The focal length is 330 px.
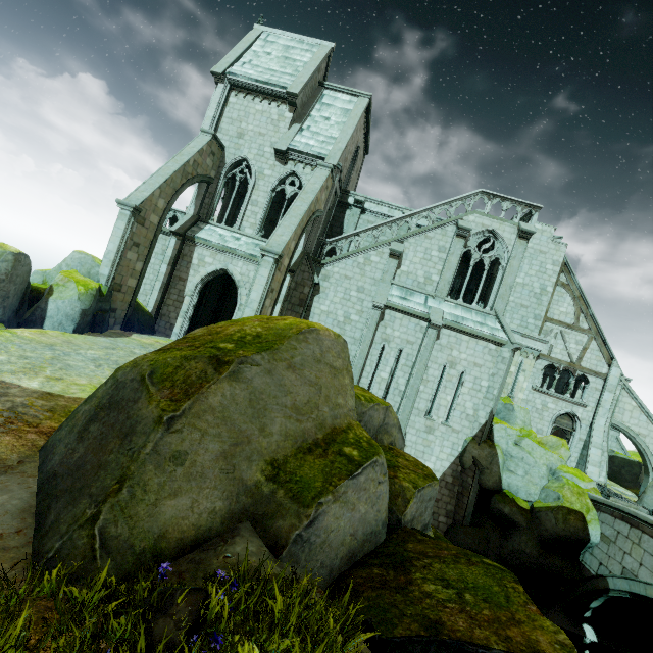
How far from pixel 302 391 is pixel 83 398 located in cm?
529

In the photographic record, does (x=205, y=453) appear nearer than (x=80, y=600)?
No

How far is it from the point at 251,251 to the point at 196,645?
1737 cm

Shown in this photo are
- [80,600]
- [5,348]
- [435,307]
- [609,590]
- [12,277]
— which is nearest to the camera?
[80,600]

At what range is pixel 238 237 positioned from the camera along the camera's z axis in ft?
62.1

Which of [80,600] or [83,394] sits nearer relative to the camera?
[80,600]

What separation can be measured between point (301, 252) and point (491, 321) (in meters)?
11.1

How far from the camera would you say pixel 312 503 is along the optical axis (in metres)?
4.53

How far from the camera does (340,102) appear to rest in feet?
68.9

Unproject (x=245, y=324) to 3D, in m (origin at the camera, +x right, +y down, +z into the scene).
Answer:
(-1.81, -0.03, 7.29)

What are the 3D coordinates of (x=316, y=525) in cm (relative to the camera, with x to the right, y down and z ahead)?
(-13, 276, 452)

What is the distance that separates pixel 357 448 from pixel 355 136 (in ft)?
71.4

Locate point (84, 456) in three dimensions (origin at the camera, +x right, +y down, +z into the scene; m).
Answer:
(-3.21, 1.72, 4.32)

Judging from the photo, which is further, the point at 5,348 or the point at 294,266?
the point at 294,266

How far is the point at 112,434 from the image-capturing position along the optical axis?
4422mm

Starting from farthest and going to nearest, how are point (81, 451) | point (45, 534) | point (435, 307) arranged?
point (435, 307), point (81, 451), point (45, 534)

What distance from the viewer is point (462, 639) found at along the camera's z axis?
3547mm

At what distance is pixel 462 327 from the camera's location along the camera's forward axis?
1725 centimetres

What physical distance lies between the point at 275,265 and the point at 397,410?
9.83m

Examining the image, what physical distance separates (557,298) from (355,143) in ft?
55.4

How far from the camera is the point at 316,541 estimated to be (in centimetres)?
453

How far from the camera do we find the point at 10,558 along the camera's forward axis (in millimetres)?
3328

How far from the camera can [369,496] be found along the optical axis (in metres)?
5.62
